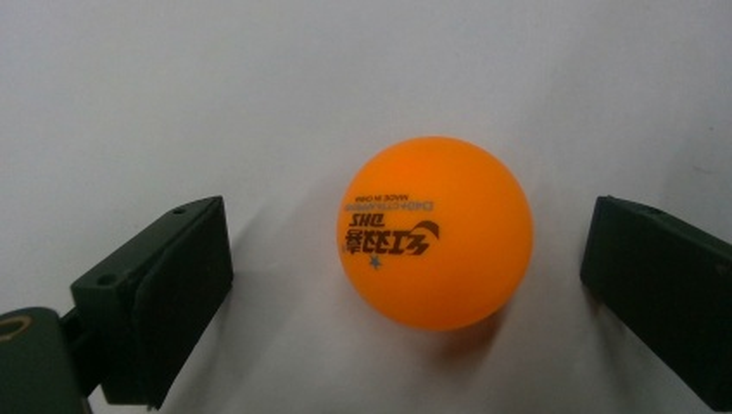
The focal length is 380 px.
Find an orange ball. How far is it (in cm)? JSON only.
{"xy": [435, 214], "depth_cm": 6.2}
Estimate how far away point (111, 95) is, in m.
0.123
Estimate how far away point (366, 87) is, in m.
0.123
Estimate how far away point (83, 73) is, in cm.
12.8
